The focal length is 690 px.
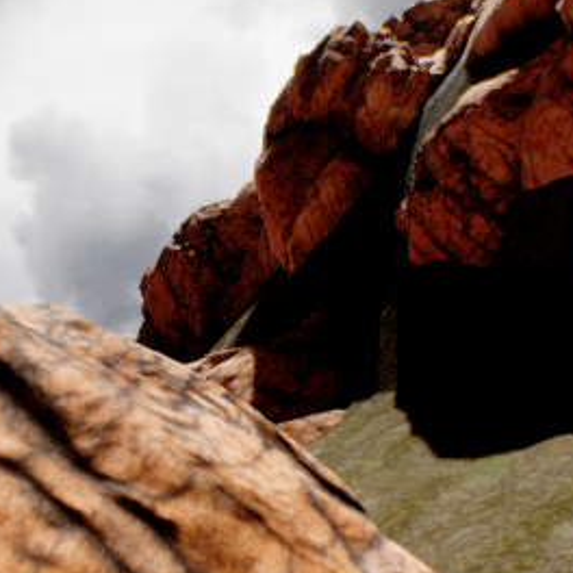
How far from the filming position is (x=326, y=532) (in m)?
7.13

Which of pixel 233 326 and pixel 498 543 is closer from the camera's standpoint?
pixel 498 543

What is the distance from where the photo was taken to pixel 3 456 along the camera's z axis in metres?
5.61

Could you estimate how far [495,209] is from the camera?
780 inches

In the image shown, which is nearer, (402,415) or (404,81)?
(402,415)

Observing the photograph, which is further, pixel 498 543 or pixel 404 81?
pixel 404 81

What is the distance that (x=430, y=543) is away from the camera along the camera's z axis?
38.3ft

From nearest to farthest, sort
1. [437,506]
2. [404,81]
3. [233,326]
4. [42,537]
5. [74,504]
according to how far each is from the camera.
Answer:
[42,537] < [74,504] < [437,506] < [404,81] < [233,326]

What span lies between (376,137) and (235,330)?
617 inches

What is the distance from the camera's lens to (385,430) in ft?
61.9

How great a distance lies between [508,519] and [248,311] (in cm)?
3459

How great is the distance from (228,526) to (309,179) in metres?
32.2

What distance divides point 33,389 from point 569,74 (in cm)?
1640

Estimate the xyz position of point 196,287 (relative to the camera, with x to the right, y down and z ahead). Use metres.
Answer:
(-7.45, 0.35, 54.56)

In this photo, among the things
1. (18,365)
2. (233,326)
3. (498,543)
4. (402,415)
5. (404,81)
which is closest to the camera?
(18,365)

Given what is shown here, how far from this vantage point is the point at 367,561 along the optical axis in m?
7.13

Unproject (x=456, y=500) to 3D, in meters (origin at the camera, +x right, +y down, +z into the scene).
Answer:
(3.01, 3.98, 12.91)

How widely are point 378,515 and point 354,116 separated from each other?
24.1 m

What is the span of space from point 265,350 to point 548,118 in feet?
46.5

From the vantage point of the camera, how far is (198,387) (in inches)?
385

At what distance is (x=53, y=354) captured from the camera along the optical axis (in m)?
6.99

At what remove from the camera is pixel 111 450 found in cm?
630

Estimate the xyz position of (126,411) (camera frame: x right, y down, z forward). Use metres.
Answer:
(-1.66, 1.30, 6.85)
